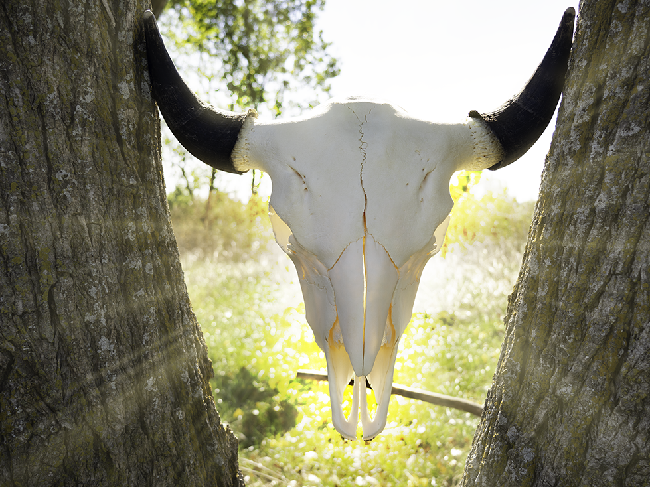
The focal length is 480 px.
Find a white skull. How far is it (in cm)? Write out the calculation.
Position in the image: (359, 201)
Opposite edges: (277, 241), (560, 93)
Apparent span = √((560 − 277)² + (241 − 93)²) = 319 px
Actual span ≈ 44.1 cm
Depth = focal length × actual span ÷ apparent span = 480 × 44.1 ÷ 319 = 66.4 cm
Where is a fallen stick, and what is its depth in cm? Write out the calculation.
Position in the image: (411, 393)
Opposite edges: (296, 371), (483, 409)
Apparent span = √((483 − 296)² + (409 − 371)²) = 191 px
Actual span ≈ 40.9 cm
Depth = focal length × actual span ÷ apparent span = 480 × 40.9 ÷ 191 = 102.8 cm
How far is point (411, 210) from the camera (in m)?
0.647
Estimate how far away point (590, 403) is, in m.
0.538
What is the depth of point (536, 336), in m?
0.596
